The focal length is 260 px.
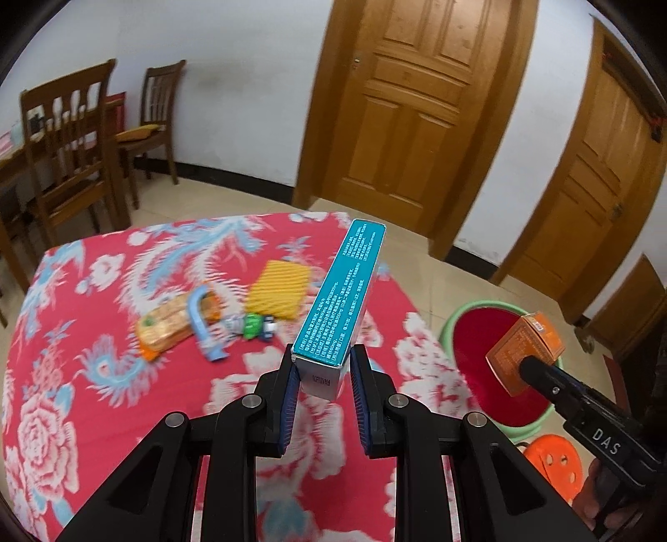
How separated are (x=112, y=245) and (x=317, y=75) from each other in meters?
1.241

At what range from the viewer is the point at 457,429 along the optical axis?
0.063 meters

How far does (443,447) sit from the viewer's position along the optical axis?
60 millimetres

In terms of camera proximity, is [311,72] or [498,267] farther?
[498,267]

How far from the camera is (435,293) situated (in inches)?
48.53

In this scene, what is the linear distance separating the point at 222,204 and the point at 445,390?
5.075ft

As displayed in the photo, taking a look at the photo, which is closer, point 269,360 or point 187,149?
point 269,360

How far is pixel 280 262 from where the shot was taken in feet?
1.022

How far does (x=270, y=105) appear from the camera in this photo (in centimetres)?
115.7

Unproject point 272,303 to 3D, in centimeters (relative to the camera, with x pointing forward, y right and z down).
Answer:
(26.3, -5.7, 1.8)

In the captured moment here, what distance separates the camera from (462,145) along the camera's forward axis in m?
1.163

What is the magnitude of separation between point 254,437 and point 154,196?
188.2cm

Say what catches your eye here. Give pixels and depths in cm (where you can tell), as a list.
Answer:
- orange box (524, 352): 14.5 cm
- teal box (339, 299): 10.6 cm
- floral tablecloth (82, 375)

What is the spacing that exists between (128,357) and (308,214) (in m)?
0.357

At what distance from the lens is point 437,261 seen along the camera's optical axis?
1.437 m

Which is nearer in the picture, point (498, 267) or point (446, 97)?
point (446, 97)

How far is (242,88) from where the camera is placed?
110.4cm

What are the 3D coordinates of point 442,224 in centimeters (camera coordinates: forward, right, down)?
(135.2, 66.2, -35.4)
